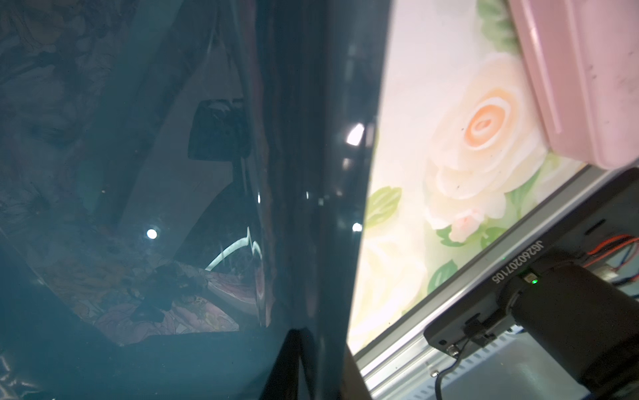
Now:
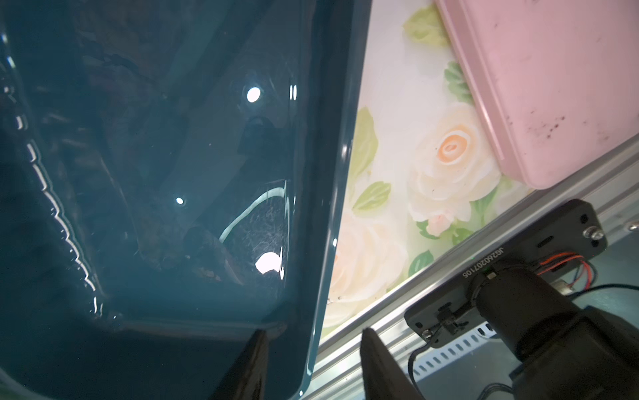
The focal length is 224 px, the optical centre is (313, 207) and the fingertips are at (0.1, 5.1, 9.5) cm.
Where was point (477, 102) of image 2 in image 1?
[527, 48]
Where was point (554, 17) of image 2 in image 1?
out of view
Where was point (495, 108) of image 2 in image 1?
[571, 54]
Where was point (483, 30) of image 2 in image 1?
out of view
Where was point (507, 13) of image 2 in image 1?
out of view
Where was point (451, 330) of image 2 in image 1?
[481, 342]
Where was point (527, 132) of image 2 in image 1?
[618, 88]
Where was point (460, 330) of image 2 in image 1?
[491, 340]
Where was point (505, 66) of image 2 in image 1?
out of view
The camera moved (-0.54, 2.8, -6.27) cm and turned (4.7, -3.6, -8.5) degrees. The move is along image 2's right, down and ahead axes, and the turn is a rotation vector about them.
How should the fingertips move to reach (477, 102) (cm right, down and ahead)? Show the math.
Match in image 1: (527, 48)
Lens distortion: small
Without the rotation = (527, 48) rotated by (-4.7, 3.6, 8.5) degrees = (565, 99)
Parallax in x = 565 - 477 = 88 px
Pixels from centre = 565 - 313 = 252 px
Depth = (focal length * move right - pixels from centre * move ahead) / parallax = (224 * (-0.54) - 252 * (-6.27)) / 88 = (-120.96 - (-1580.04)) / 88 = 1459.08 / 88 = 16.6 cm
Right of the camera ≈ 12.1 cm
Down from the camera ≈ -7.3 cm
From the fingertips = (right, down, depth) - fingertips = (12.1, -7.3, 16.6) - (0.1, 5.1, 9.5) = (12.0, -12.4, 7.1) cm
Between the fingers? no
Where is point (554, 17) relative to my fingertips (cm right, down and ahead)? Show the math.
Match in image 1: out of view, so can't triangulate
Depth ≈ 12.8 cm
Right of the camera ≈ 13.8 cm
Down from the camera ≈ -10.2 cm
From the fingertips = (right, down, depth) - fingertips = (13.8, -10.2, 12.8) - (0.1, 5.1, 9.5) = (13.7, -15.3, 3.3) cm
Between the fingers? no
